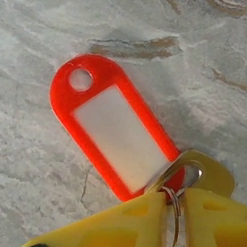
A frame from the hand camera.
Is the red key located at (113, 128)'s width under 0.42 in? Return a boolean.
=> False
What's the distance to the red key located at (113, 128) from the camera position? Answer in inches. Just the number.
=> 3.8
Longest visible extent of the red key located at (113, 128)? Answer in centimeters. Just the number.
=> 4.1
